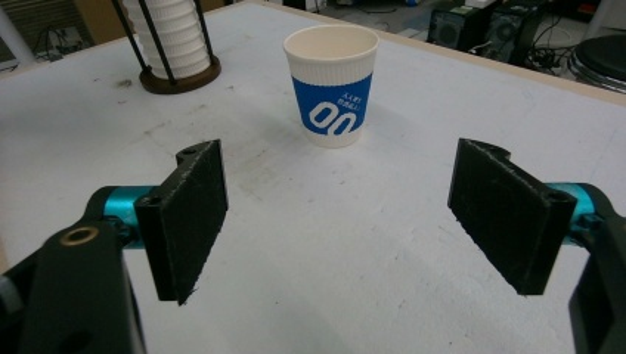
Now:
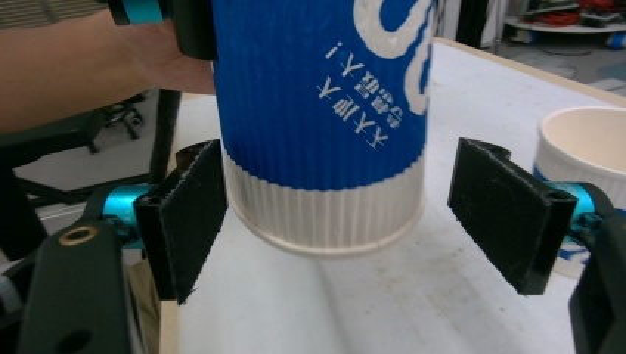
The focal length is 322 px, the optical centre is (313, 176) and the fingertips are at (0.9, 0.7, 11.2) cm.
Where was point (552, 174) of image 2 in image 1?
[299, 75]
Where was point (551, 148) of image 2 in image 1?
[291, 56]
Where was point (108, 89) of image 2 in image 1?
out of view
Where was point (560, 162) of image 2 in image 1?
[301, 64]
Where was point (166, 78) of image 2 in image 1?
out of view
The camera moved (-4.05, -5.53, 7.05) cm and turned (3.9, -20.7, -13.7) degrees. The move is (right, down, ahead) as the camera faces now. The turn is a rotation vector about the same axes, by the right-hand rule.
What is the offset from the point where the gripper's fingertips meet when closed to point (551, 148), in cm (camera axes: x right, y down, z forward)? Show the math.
In image 1: (291, 56)
Lens distortion: small
With the camera's turn undone = (291, 56) rotated by (-3.9, 20.7, 13.7) degrees = (436, 87)
Shift in x = 436 - 551 = -115 px
Pixels from centre = 436 - 313 = 123 px
Depth = (focal length · move right - pixels from centre · move ahead) / shift = (322 · (-4.05) - 123 · 7.05) / (-115) = (-1304.1 - 867.15) / (-115) = -2171.25 / (-115) = 18.9 cm
Right of the camera ≈ 14.2 cm
Down from the camera ≈ -1.7 cm
From the fingertips = (right, down, depth) - fingertips = (14.2, -1.7, 18.9) - (0.9, 0.7, 11.2) = (13.3, -2.4, 7.7) cm
Between the fingers? no
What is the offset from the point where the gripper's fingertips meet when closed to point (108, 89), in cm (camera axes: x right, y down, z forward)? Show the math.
In image 1: out of view, so can't triangulate
Depth by eye ≈ 24.6 cm
Right of the camera = (x - centre x) · depth / focal length = (108 - 313) · 24.6 / 322 = -15.7 cm
Down from the camera = (y - centre y) · depth / focal length = (89 - 176) · 24.6 / 322 = -6.6 cm
From the fingertips = (right, down, depth) - fingertips = (-15.7, -6.6, 24.6) - (0.9, 0.7, 11.2) = (-16.6, -7.3, 13.4) cm
Between the fingers? no
